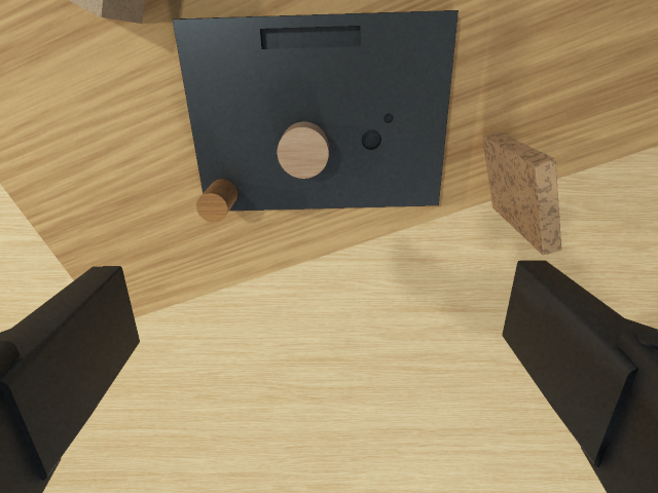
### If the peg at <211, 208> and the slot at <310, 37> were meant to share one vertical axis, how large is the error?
5.9 inches.

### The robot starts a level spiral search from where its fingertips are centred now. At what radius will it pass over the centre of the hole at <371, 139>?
1.6 inches.

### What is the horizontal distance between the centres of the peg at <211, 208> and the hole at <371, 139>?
5.6 inches.

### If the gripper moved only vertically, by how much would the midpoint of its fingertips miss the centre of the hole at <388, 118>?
2.1 inches.

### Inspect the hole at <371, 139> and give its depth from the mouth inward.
0.4 inches.

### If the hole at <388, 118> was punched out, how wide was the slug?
0.3 inches.

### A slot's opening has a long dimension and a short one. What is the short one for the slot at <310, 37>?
0.6 inches.

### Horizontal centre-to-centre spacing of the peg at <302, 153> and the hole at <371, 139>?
2.3 inches.

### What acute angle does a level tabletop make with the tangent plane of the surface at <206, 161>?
0 degrees.

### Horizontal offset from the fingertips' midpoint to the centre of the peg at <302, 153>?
0.9 inches.

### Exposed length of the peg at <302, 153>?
1.1 inches.

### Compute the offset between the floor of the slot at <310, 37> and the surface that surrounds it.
0.3 inches.

